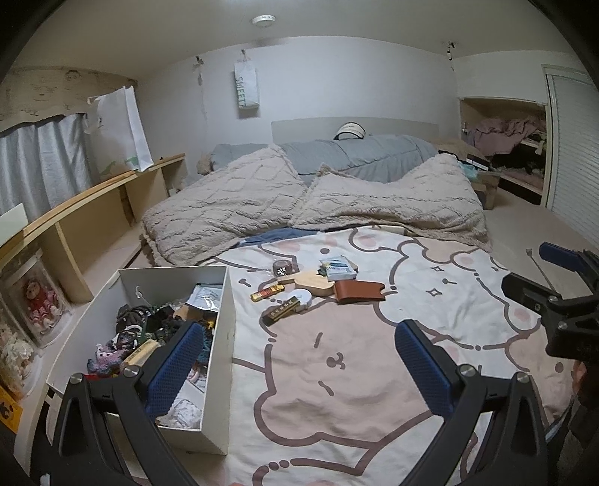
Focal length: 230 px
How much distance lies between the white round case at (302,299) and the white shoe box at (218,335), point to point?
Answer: Around 220 millimetres
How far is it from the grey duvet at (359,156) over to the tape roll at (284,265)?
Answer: Around 738 millimetres
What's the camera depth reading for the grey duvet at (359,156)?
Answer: Around 993 millimetres
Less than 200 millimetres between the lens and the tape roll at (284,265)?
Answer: No
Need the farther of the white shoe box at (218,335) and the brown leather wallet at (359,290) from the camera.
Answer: The brown leather wallet
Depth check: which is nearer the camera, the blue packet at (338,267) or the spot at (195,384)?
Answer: The spot at (195,384)
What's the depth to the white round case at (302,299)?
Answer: Around 472 millimetres
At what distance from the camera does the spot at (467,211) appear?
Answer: Around 572 millimetres
